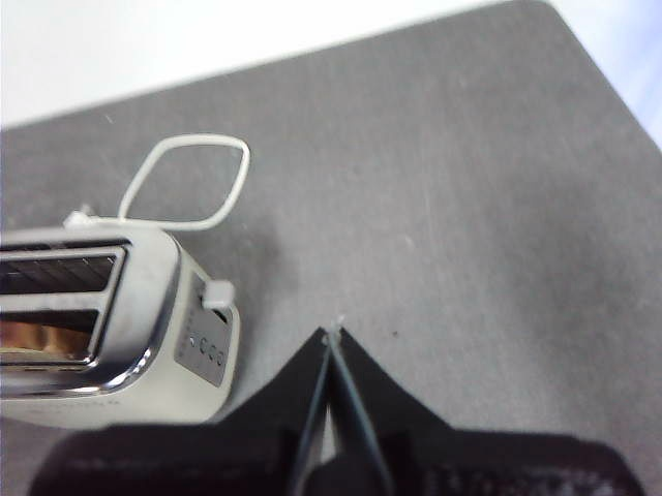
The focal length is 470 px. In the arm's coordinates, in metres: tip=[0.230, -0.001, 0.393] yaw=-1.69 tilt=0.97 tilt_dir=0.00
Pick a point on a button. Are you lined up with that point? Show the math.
Button: at (218, 293)
Going straight down, the gripper lands at: (403, 493)
Gap right in the image ~ -0.151 m
Gap up in the image ~ 0.148 m
Image right, in the arm's axes = (cos(yaw), sin(yaw)) = (cos(-1.69), sin(-1.69)) = (-0.119, -0.993)
Image up, in the arm's axes = (-sin(yaw), cos(yaw)) = (0.993, -0.119)
Move = gap right * image right + gap up * image up = -0.151 * (-0.119, -0.993) + 0.148 * (0.993, -0.119) = (0.165, 0.132) m
Target = tip + move = (0.230, -0.001) + (0.165, 0.132) = (0.395, 0.131) m
Length of the move = sqrt(0.165**2 + 0.132**2) = 0.211 m
Lined up (within 0.02 m)? 0.211 >= 0.02, so no
